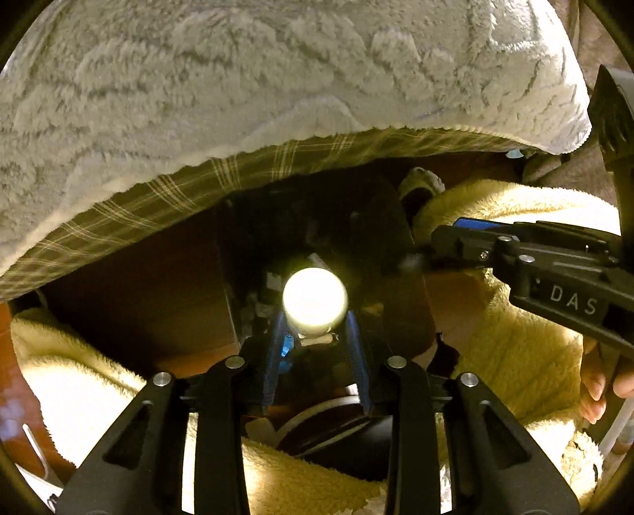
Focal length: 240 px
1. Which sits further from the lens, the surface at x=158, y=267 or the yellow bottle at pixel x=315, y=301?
surface at x=158, y=267
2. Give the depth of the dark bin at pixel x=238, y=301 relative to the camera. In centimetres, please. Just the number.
19
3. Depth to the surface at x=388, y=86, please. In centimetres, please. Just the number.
9
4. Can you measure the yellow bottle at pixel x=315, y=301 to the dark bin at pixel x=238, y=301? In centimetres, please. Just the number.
12
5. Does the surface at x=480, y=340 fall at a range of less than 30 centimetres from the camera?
yes
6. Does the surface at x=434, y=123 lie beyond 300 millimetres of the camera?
no
